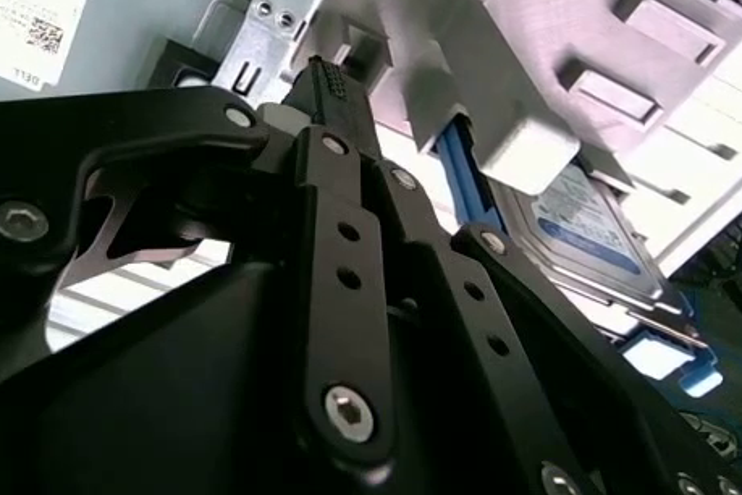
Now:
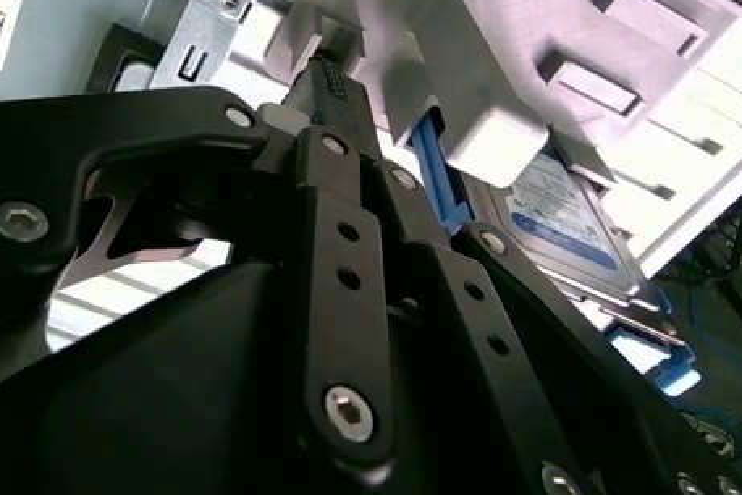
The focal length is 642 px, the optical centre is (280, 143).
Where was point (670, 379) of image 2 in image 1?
[692, 381]
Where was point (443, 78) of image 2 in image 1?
[470, 86]
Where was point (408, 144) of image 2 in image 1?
[432, 151]
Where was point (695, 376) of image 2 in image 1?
[718, 377]
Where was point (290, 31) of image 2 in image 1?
[316, 40]
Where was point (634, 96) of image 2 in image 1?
[652, 103]
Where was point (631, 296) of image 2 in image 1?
[655, 300]
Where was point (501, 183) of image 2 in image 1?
[533, 191]
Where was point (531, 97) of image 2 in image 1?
[554, 105]
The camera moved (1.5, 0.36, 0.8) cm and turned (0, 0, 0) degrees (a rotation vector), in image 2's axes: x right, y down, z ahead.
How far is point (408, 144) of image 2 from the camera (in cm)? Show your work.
Same point in image 1: (432, 151)
Lens distortion: small
Without the rotation = (432, 151) rotated by (0, 0, 0) degrees = (432, 151)
Disparity in x = 432 − 408 = 24 px
Pixels from centre = 432 − 280 = 152 px
Depth = (focal length × move right − pixels from centre × move ahead) / disparity = (642 × 1.5 − 152 × 0.8) / 24 = (963 − 121.6) / 24 = 841.4 / 24 = 35.1 cm
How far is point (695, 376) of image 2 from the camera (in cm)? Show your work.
Same point in image 1: (718, 377)
Lens distortion: small
Without the rotation = (718, 377) rotated by (0, 0, 0) degrees = (718, 377)
Disparity in x = 718 − 695 = 23 px
Pixels from centre = 718 − 280 = 438 px
Depth = (focal length × move right − pixels from centre × move ahead) / disparity = (642 × 1.5 − 438 × 0.8) / 23 = (963 − 350.4) / 23 = 612.6 / 23 = 26.6 cm
